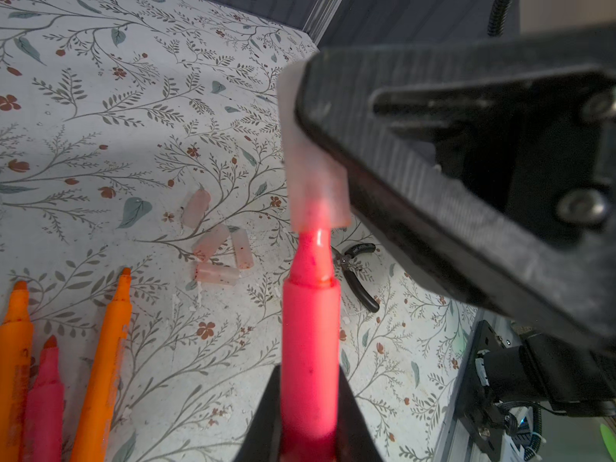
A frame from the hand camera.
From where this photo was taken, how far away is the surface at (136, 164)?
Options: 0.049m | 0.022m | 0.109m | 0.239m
0.239m

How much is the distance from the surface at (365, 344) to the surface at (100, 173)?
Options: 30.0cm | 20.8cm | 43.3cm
30.0cm

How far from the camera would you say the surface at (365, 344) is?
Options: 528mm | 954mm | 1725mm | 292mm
292mm

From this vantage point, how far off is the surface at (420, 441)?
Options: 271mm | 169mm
271mm

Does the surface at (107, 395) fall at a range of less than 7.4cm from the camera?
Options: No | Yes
No

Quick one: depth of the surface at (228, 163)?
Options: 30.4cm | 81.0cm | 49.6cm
30.4cm

